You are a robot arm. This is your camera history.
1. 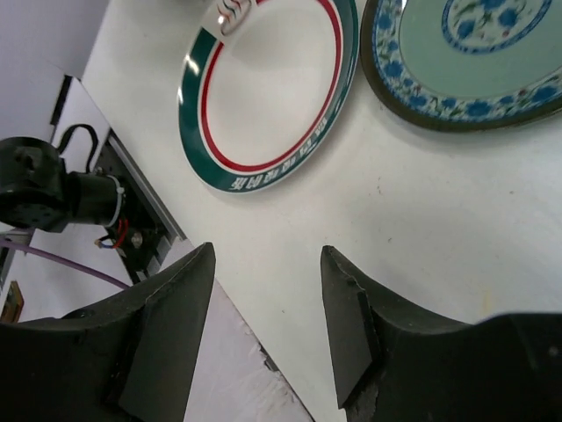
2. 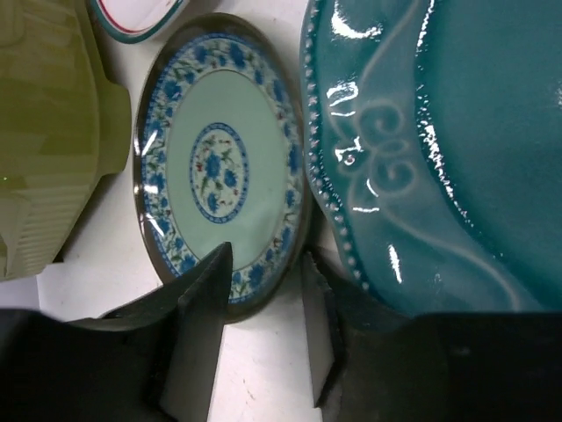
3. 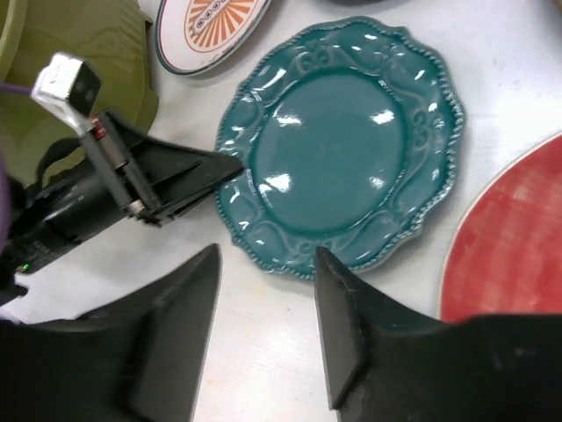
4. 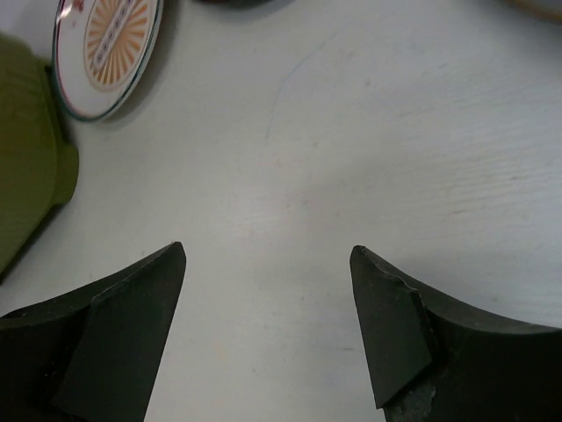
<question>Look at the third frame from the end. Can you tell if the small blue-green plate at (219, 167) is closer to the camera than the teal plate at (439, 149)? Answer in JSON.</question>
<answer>{"estimate": false}</answer>
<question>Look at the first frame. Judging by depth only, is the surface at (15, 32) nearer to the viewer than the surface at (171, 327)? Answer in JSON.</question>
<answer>{"estimate": false}</answer>
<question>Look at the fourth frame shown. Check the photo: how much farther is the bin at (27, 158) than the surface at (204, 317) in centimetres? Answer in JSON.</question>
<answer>{"estimate_cm": 7.6}</answer>
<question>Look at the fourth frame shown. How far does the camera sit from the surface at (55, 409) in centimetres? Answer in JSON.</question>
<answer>{"estimate_cm": 7.0}</answer>
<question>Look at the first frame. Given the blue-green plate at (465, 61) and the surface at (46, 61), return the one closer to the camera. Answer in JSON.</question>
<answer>{"estimate": "blue-green plate at (465, 61)"}</answer>
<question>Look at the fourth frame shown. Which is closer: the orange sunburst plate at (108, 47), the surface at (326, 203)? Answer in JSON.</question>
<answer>{"estimate": "surface at (326, 203)"}</answer>
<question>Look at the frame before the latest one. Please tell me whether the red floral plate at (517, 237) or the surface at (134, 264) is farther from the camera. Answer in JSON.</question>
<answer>{"estimate": "surface at (134, 264)"}</answer>
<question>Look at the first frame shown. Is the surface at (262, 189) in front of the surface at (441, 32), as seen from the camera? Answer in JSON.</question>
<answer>{"estimate": false}</answer>
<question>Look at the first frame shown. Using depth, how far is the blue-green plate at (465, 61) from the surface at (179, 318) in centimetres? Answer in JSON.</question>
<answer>{"estimate_cm": 20.9}</answer>
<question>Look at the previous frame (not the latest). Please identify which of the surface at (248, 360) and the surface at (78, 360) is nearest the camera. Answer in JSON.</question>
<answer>{"estimate": "surface at (78, 360)"}</answer>
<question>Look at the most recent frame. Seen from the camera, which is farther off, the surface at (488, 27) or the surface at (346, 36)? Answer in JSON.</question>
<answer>{"estimate": "surface at (346, 36)"}</answer>
